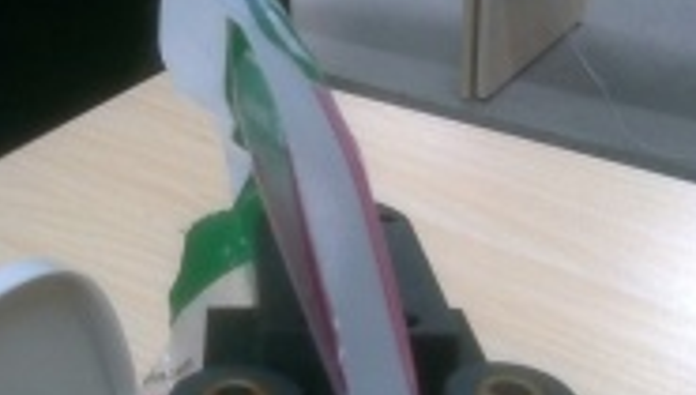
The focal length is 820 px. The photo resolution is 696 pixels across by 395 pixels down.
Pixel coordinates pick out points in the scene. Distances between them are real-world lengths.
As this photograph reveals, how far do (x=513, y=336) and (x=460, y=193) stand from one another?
0.129m

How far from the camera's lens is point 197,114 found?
61.9 centimetres

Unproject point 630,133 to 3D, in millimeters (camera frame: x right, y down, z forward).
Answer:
(625, -143, 1927)

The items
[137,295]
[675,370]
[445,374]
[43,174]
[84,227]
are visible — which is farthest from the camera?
[43,174]

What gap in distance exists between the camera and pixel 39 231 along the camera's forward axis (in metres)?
0.502

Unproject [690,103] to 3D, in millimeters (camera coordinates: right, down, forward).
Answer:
(792, -220, 2022)

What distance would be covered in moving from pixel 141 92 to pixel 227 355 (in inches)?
23.67

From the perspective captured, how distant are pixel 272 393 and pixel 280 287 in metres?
0.016

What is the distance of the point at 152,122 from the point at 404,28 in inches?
73.10

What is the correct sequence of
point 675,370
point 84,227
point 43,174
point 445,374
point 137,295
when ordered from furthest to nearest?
1. point 43,174
2. point 84,227
3. point 137,295
4. point 675,370
5. point 445,374

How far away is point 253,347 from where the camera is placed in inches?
3.31

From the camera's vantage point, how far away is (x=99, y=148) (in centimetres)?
58.3

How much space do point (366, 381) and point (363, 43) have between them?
2368 mm

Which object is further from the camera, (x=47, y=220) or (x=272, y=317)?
(x=47, y=220)

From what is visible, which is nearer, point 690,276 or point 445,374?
point 445,374

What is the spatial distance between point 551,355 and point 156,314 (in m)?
0.202

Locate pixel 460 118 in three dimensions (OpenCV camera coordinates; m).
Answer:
(0.266, -0.190, 2.027)

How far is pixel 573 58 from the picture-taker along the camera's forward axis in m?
2.242

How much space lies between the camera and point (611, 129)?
6.366 feet

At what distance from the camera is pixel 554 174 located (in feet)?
1.763

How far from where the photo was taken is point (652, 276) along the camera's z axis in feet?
1.486

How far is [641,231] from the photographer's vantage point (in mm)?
484
